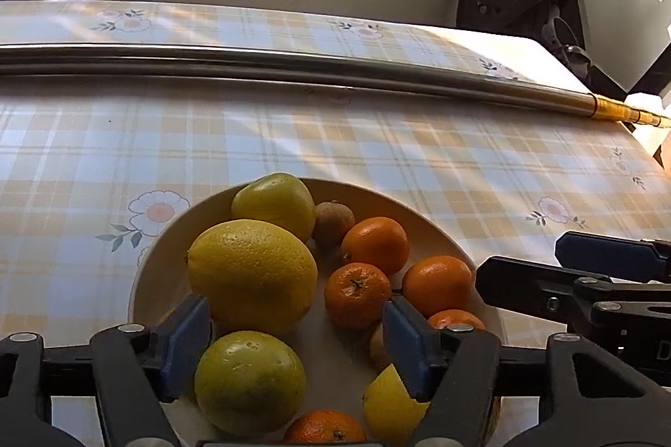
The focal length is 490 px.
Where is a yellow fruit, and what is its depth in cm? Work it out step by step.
Position in the image: (257, 274)
Endpoints: (187, 267), (316, 283)
Span in the image = sqrt((316 - 187)^2 + (283 - 267)^2) = 130 px
Actual span: about 6.0 cm
Depth = focal length * actual span / span in the image = 490 * 6.0 / 130 = 22.6 cm
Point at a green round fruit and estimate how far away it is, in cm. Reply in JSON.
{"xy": [250, 381], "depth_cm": 18.3}
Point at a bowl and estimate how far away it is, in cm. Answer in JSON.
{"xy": [334, 354], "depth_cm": 24.6}
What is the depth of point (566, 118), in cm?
50.0
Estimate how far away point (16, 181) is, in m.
0.292
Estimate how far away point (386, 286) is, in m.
0.257
